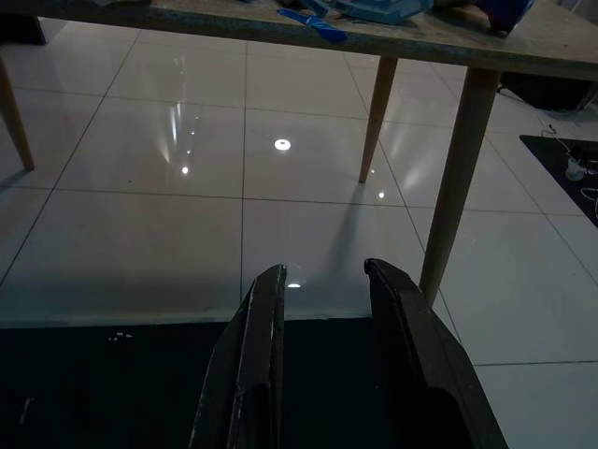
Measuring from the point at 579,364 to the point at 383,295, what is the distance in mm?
1185

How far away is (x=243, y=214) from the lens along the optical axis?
45.61 inches

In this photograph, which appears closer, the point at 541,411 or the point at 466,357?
the point at 466,357

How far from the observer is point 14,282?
90.3cm

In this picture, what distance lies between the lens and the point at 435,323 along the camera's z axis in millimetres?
80

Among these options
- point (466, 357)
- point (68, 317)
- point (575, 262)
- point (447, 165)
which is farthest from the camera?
point (575, 262)

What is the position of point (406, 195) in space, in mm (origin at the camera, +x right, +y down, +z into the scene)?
(372, -86, 1324)

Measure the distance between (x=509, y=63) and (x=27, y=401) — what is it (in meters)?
0.977

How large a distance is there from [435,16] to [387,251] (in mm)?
788

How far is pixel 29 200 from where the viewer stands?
107.1 centimetres

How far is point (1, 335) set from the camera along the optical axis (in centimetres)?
81.9

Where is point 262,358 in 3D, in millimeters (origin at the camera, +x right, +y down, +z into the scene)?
(-7, 26, 71)

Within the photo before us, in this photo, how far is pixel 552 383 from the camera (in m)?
0.930

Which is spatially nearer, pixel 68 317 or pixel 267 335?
pixel 267 335

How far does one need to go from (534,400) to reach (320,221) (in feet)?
2.329

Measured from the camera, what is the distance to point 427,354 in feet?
0.238

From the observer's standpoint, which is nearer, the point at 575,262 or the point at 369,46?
the point at 369,46

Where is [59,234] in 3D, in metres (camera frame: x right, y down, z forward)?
(-0.646, 0.037, 1.012)

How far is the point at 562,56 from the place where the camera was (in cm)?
40.9

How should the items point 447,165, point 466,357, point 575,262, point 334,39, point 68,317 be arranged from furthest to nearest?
point 575,262 → point 68,317 → point 447,165 → point 334,39 → point 466,357

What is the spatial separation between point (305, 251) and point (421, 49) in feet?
2.526

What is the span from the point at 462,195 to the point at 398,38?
0.350 m

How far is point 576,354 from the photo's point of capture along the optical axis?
3.267 feet
